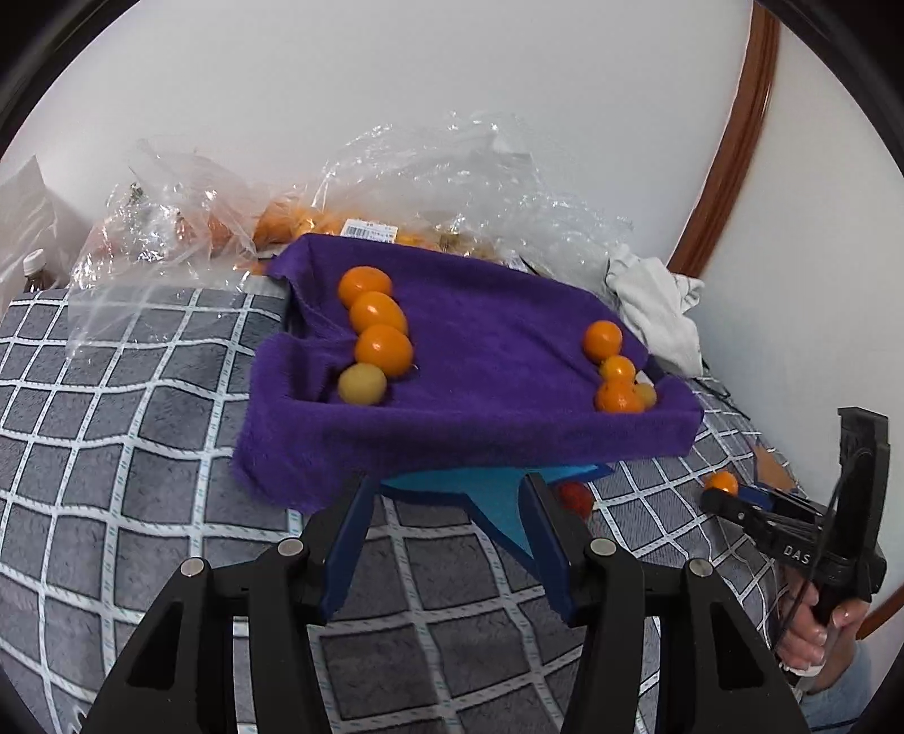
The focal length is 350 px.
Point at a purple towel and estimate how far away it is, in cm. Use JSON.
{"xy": [503, 383], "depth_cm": 24.2}
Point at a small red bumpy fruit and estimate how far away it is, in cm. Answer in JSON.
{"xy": [576, 498], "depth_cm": 16.5}
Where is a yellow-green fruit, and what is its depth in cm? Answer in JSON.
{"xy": [362, 383], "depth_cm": 17.1}
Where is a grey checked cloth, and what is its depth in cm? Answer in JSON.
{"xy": [431, 648], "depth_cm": 10.3}
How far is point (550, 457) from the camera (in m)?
0.189
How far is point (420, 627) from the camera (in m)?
0.109
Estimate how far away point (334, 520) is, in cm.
8.5
